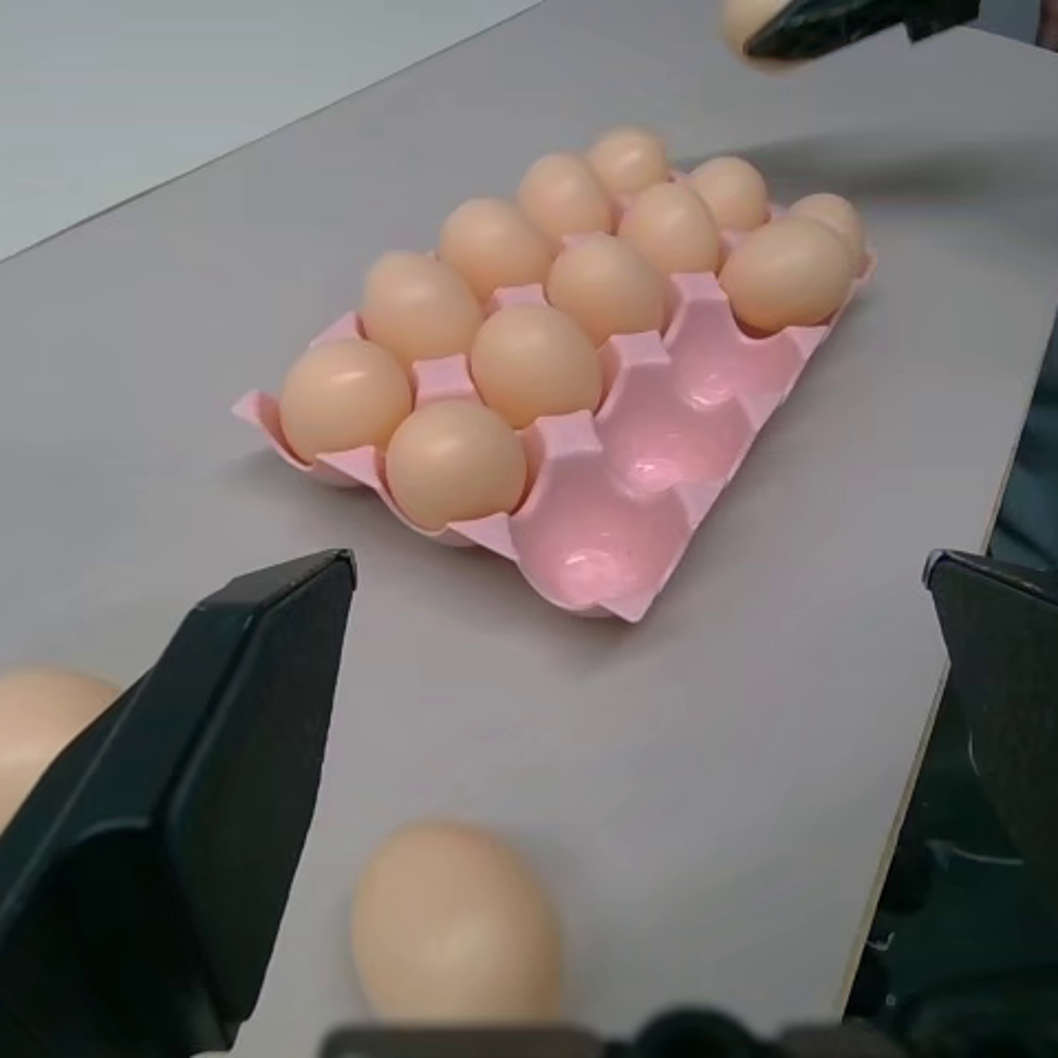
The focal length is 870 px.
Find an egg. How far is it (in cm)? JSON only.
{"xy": [455, 924], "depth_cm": 15.0}
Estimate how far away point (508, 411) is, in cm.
25.6
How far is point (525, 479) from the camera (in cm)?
24.6
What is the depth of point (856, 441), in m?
0.297
